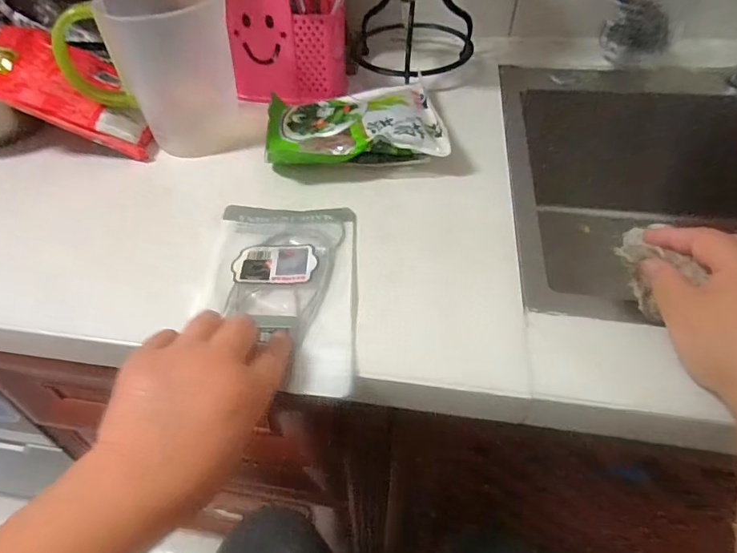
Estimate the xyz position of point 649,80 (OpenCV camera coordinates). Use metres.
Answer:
(0.374, -0.264, 0.683)

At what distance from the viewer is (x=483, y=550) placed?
0.513 meters

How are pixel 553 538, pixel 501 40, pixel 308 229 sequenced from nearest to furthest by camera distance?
pixel 308 229 < pixel 553 538 < pixel 501 40

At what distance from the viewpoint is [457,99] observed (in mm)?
631

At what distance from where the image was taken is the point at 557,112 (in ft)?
2.424

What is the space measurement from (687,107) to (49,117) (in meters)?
0.789

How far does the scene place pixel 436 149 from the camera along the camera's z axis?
19.73 inches

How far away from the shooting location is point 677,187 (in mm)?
705

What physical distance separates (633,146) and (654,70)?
100 mm

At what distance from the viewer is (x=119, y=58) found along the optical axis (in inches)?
18.72

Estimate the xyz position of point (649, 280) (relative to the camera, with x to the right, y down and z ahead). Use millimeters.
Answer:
(211, 3, 385)

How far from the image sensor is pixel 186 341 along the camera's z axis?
29.7 centimetres

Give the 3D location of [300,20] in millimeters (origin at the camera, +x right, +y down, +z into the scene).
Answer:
(-81, -297, 551)

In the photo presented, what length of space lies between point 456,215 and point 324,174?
149mm

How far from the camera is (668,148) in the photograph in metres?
0.700

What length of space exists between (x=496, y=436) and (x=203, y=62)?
1.716 ft

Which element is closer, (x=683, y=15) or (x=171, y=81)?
(x=171, y=81)

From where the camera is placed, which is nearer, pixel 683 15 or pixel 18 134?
pixel 18 134

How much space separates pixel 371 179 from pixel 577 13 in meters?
0.417

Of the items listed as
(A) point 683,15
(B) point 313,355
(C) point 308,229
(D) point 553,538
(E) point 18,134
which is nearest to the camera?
(B) point 313,355

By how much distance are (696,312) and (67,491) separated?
40.0 centimetres

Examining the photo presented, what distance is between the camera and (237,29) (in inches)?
22.42

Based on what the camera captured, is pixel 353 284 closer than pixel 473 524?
Yes
